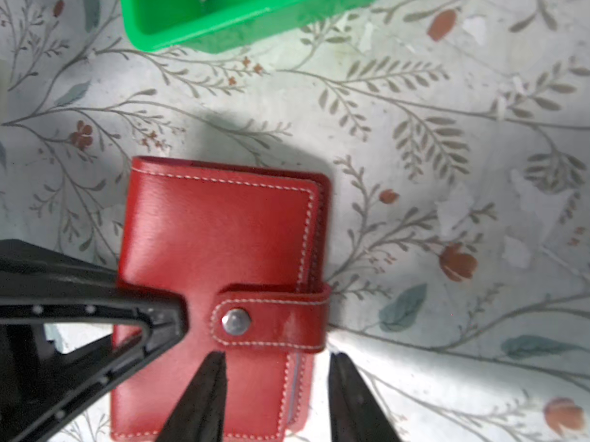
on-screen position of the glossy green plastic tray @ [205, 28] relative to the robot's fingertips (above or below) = above
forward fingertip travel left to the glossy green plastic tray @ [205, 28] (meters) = 0.051
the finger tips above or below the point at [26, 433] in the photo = above
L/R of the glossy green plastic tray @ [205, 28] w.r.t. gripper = left
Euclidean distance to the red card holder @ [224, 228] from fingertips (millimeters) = 48
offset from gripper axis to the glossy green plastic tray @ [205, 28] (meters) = left 0.022, up 0.082
